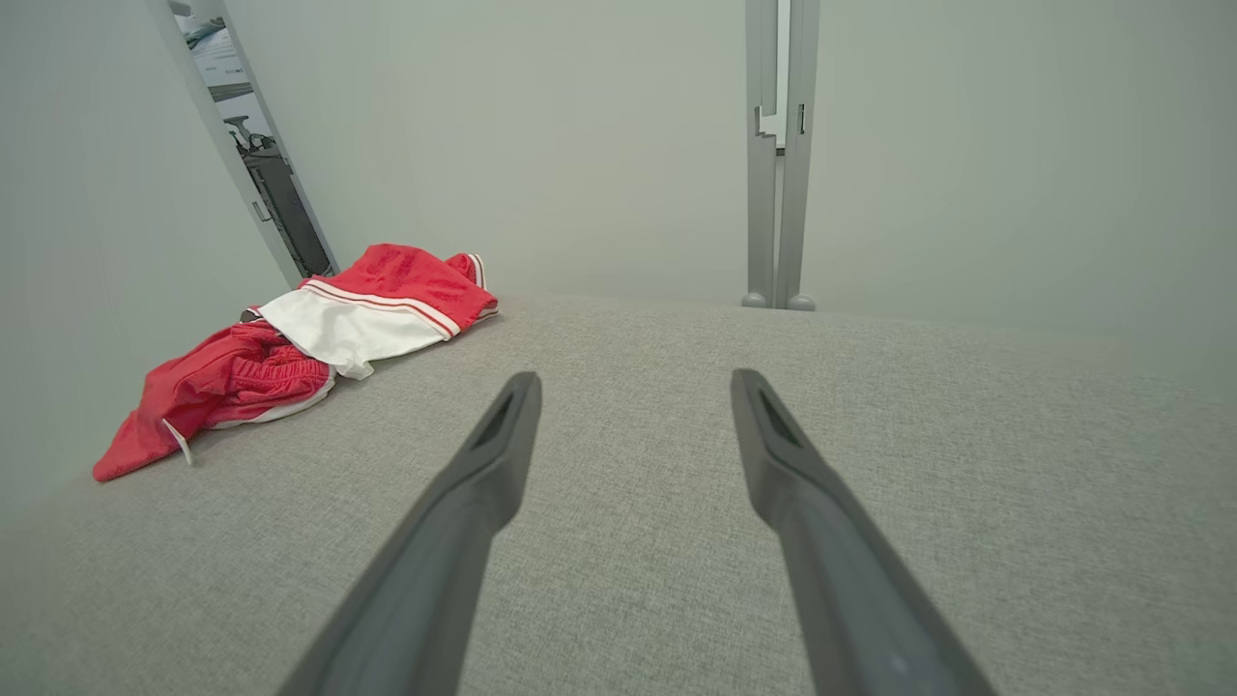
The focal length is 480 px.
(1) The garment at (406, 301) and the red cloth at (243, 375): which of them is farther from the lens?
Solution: The garment
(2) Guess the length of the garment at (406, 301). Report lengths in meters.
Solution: 0.192 meters
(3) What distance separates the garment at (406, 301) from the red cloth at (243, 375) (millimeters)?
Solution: 140 millimeters
